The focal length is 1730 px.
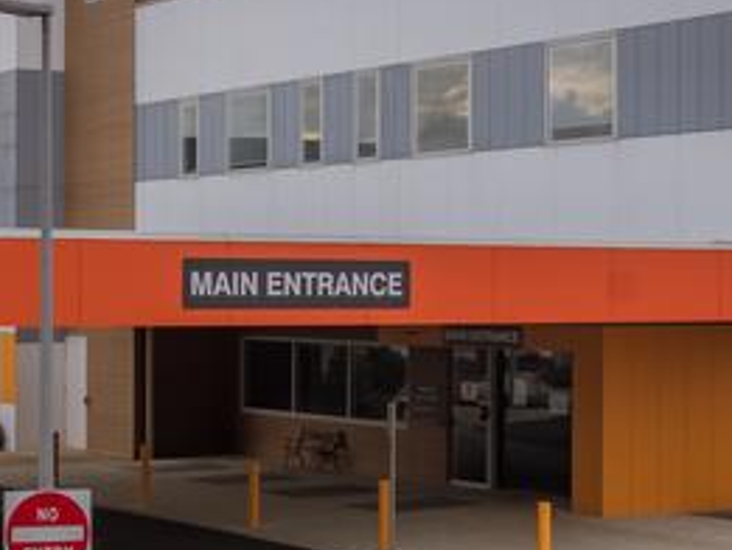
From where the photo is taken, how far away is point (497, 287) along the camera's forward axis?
24.2 m

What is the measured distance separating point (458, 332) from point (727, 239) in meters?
7.28

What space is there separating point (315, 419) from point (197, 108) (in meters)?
7.71

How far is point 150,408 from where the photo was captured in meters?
38.7

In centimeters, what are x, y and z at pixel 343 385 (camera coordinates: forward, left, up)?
(3928, 51, -250)

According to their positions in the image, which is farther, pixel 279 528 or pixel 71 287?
pixel 279 528

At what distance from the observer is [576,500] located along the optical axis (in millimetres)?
31800

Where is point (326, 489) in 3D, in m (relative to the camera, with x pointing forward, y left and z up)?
(36.13, 0.82, -4.46)

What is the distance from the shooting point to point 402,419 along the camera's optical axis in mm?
37248

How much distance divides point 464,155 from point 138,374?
12.5m

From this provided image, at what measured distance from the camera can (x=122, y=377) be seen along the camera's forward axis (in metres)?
42.8

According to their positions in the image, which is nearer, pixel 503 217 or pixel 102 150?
pixel 503 217

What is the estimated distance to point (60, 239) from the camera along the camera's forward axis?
63.1ft

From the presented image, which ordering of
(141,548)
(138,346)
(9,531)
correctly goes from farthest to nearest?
(138,346)
(141,548)
(9,531)

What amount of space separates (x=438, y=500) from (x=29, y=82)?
16842 mm

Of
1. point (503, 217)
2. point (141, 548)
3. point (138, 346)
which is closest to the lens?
point (141, 548)

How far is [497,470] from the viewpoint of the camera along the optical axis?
116 feet

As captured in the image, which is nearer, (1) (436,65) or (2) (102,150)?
(1) (436,65)

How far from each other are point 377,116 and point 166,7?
806 centimetres

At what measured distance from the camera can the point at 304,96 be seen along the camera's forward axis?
121 ft

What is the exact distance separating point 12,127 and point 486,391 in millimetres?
15091

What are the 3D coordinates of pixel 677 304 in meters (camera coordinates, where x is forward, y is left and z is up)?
(26.90, -4.67, -0.45)

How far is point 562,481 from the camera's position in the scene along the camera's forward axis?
113ft
